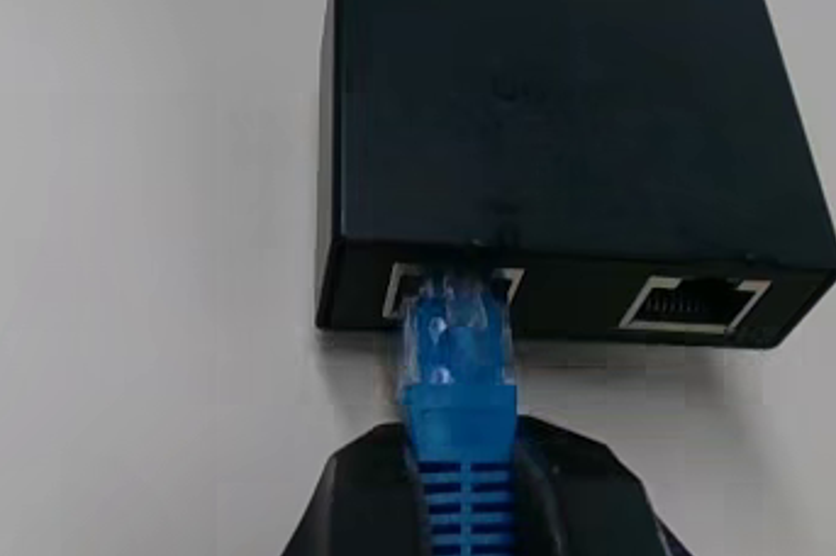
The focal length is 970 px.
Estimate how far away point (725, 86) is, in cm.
10.7
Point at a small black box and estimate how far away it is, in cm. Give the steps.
Pixel: (581, 135)
Endpoints: (324, 139), (813, 161)
Apparent size = √((813 − 324)² + (161 − 139)²) = 489 px
True size ≈ 5.2 cm
Depth = focal length × true size / apparent size = 970 × 5.2 / 489 = 10.3 cm
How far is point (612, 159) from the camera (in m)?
0.099
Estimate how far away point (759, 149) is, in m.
0.102
